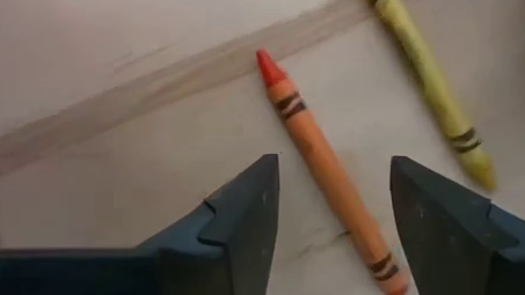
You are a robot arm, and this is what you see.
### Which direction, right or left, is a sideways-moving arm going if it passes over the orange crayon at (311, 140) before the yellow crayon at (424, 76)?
right

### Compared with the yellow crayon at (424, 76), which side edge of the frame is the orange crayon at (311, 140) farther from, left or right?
right

